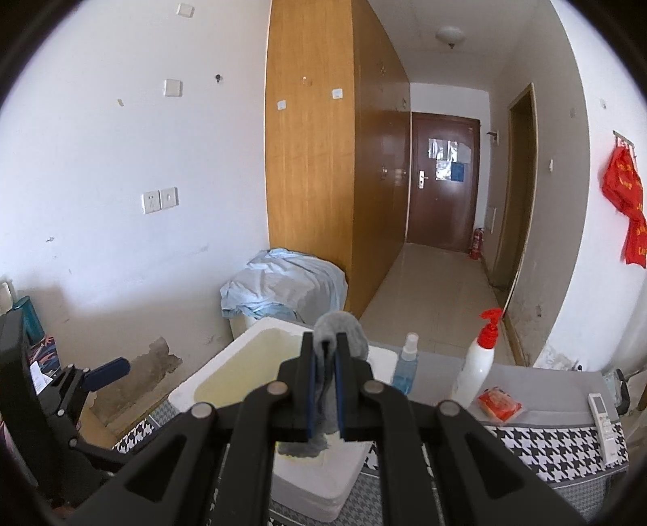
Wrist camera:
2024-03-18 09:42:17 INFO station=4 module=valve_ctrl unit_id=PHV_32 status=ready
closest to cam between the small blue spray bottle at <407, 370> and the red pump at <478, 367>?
the red pump

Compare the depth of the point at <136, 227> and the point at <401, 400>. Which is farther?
the point at <136, 227>

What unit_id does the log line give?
PHV_32

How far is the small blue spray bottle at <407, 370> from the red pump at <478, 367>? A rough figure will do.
11 cm

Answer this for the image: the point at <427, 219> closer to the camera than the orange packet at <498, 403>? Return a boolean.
false

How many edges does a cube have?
12 edges

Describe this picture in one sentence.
A black gripper reaches over a table with a white basin and some bottles on it, in a room with a tall wooden cabinet and a hallway leading to a brown door.

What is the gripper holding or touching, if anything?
A grey cloth

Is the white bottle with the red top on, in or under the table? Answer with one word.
On

